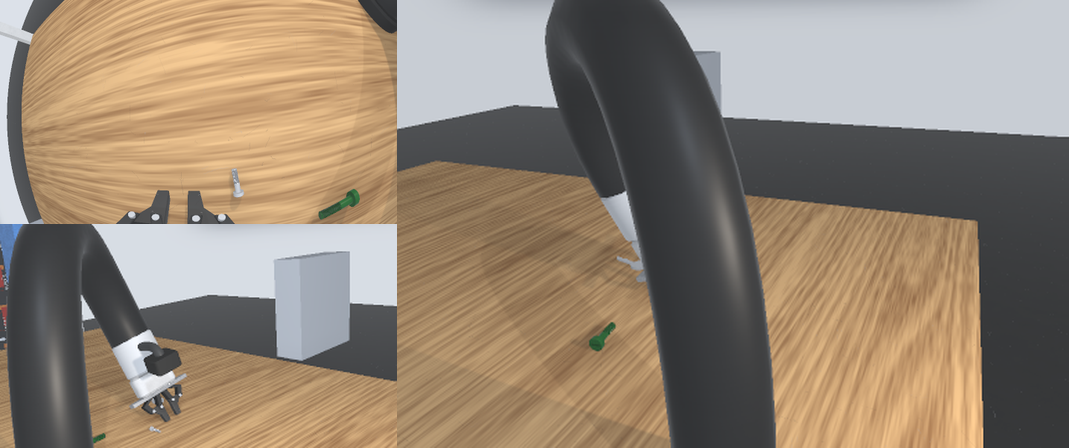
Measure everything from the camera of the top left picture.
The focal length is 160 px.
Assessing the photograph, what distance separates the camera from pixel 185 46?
0.390 ft

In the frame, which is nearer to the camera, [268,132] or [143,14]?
[268,132]

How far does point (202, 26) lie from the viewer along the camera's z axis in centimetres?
11.7

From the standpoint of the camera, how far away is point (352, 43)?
8.7cm

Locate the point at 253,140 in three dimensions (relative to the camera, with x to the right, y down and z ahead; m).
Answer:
(0.038, 0.020, 0.105)

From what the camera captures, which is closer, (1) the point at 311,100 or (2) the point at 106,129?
(1) the point at 311,100

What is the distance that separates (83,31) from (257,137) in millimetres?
231

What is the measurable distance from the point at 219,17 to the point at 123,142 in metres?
0.13

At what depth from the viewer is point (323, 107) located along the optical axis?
9.4 cm

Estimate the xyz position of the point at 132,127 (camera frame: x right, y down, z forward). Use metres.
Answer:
(-0.055, 0.013, 0.125)

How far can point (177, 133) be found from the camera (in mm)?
117

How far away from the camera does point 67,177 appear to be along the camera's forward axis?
0.15 metres

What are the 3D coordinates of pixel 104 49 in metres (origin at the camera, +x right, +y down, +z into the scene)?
(-0.099, -0.066, 0.138)

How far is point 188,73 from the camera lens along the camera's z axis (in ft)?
0.38

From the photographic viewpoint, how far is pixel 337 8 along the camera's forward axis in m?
0.09

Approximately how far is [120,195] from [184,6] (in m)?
0.18

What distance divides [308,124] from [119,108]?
15.4cm

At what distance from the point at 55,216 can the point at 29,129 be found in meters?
0.17

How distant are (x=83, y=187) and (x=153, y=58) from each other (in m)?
0.17

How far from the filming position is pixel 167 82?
0.394 feet
